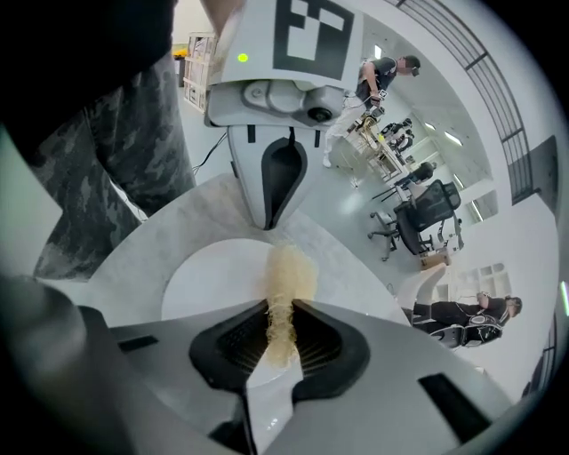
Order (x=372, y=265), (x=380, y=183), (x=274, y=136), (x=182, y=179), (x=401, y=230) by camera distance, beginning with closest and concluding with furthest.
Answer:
(x=274, y=136) < (x=182, y=179) < (x=401, y=230) < (x=372, y=265) < (x=380, y=183)

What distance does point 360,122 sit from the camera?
2174 millimetres

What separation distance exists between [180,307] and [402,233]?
172.8cm

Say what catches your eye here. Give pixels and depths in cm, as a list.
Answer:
- plate (208,276): 11.6 cm
- scrubber (286,280): 11.5 cm

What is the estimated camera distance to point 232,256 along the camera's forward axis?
5.15 inches

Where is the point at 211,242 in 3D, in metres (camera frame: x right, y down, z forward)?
(-0.078, 0.013, 0.132)

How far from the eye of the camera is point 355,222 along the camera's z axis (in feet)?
4.885

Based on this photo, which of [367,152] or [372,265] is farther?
[367,152]

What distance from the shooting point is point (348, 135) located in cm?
248.1

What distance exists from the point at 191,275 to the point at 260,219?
0.281 feet

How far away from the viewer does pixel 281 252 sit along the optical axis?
12.9 cm

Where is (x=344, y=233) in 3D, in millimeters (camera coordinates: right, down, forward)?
(633, 37, 1346)

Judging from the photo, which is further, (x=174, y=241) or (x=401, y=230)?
(x=401, y=230)

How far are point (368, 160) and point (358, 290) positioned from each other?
3.364 m

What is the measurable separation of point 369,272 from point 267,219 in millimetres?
221

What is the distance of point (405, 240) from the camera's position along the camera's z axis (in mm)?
1154

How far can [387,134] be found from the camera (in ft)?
6.684

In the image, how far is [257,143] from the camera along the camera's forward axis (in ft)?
0.266
